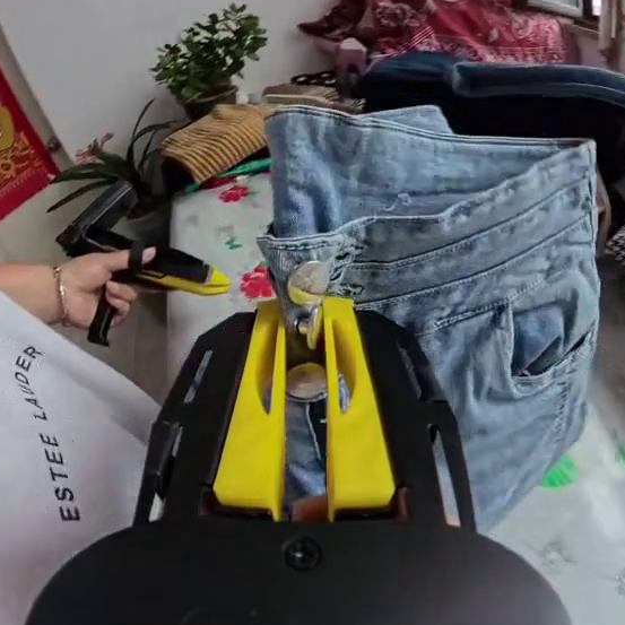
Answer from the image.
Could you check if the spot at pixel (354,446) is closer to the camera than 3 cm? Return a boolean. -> False
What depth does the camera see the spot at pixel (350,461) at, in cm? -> About 6.6 cm
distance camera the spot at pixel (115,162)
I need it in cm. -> About 113.7 cm
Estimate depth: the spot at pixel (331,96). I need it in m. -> About 1.012 m
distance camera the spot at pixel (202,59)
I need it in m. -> About 0.834 m
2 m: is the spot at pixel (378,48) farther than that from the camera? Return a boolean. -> False
